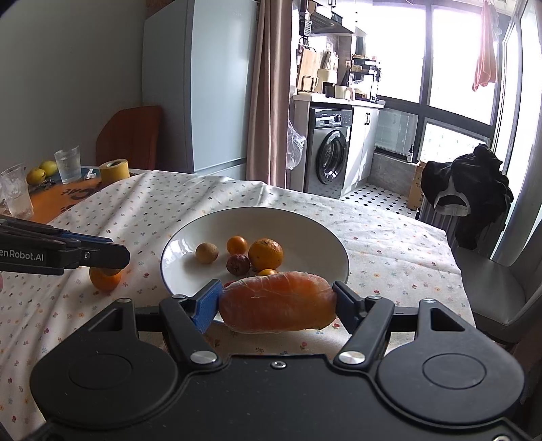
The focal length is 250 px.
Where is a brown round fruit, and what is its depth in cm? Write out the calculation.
Pixel: (206, 251)
Endpoints: (206, 242), (206, 263)
Apparent size = 263 − 242 = 21 px
Real size ≈ 2.5 cm
Distance = focal length × real size / apparent size = 250 × 2.5 / 21 = 29.8 cm
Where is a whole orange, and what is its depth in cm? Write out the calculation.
Pixel: (266, 254)
Endpoints: (248, 256), (283, 251)
Apparent size = √((283 − 248)² + (256 − 251)²) = 35 px
Real size ≈ 4.1 cm
Distance = focal length × real size / apparent size = 250 × 4.1 / 35 = 29.3 cm
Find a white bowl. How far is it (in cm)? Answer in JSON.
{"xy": [311, 248], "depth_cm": 31.6}
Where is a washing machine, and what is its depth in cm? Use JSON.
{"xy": [330, 126], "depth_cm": 172.7}
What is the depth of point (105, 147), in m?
1.059
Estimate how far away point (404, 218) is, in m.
0.448
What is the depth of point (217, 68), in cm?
94.0
